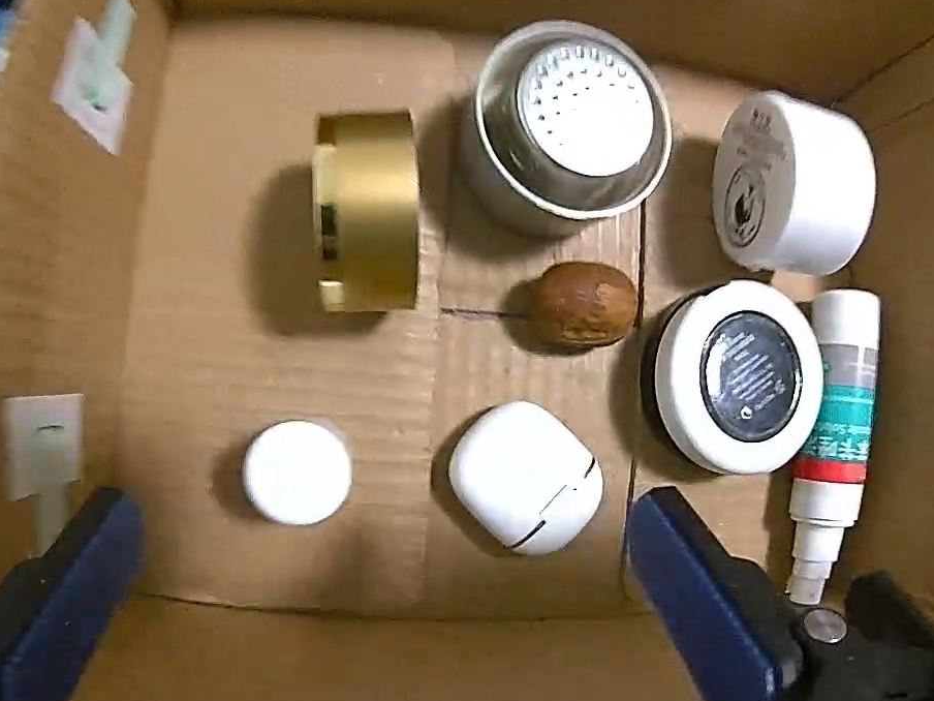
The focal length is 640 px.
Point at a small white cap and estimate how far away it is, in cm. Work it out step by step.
Position in the image: (294, 474)
Edge pixels: (243, 473), (351, 473)
Apparent span = 351 − 243 = 108 px
True span ≈ 3.1 cm
Distance from the camera = focal length × true span / apparent span = 640 × 3.1 / 108 = 18.4 cm
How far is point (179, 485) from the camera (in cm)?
21.4
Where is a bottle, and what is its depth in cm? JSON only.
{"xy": [829, 474], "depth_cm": 19.7}
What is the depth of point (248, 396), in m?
0.220
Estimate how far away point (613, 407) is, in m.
0.227
